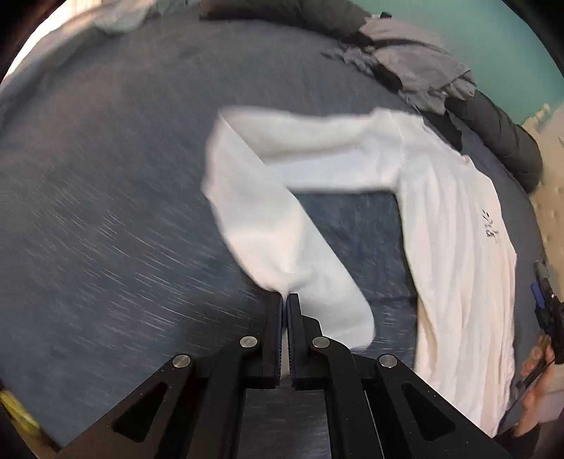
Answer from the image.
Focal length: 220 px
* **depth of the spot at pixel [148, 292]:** 5.5 inches
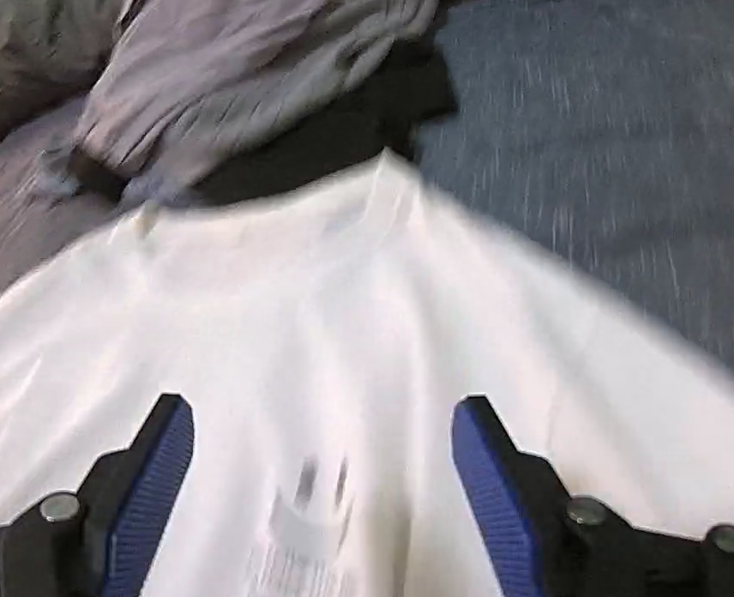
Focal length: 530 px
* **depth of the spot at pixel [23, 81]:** 23.8 inches
